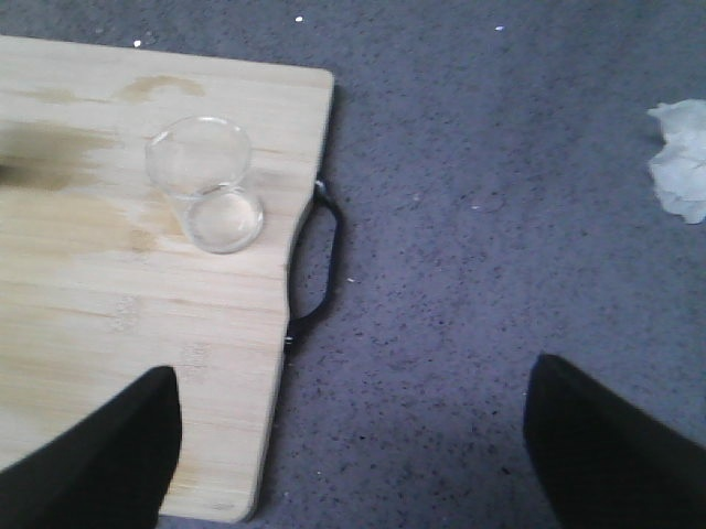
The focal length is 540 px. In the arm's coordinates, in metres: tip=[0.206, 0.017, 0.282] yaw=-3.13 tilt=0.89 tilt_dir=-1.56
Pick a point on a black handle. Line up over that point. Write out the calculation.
Black handle: pixel (300, 324)
Going straight down, the gripper lands at: (362, 495)
Offset right in the image ≈ -0.030 m
Offset up in the image ≈ 0.082 m
Image right, in the arm's axes = (cos(yaw), sin(yaw)) = (cos(-3.13), sin(-3.13)) = (-1.000, -0.012)
Image up, in the arm's axes = (-sin(yaw), cos(yaw)) = (0.012, -1.000)
Move = offset right · image right + offset up · image up = -0.030 · (-1.000, -0.012) + 0.082 · (0.012, -1.000) = (0.031, -0.082) m
New position = tip + move = (0.206, 0.017) + (0.031, -0.082) = (0.237, -0.065) m
Distance to move = √(0.031² + (-0.082)²) = 0.088 m
Already lined up (within 0.02 m)? 0.088 ≥ 0.02, so no
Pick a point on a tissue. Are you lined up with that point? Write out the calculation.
Tissue: pixel (677, 168)
Going straight down, the gripper lands at: (362, 495)
Offset right in the image ≈ 0.204 m
Offset up in the image ≈ 0.181 m
Image right, in the arm's axes = (cos(yaw), sin(yaw)) = (cos(-3.13), sin(-3.13)) = (-1.000, -0.012)
Image up, in the arm's axes = (-sin(yaw), cos(yaw)) = (0.012, -1.000)
Move = offset right · image right + offset up · image up = 0.204 · (-1.000, -0.012) + 0.181 · (0.012, -1.000) = (-0.202, -0.183) m
New position = tip + move = (0.206, 0.017) + (-0.202, -0.183) = (0.004, -0.166) m
Distance to move = √((-0.202)² + (-0.183)²) = 0.273 m
Lined up (within 0.02 m)? 0.273 ≥ 0.02, so no
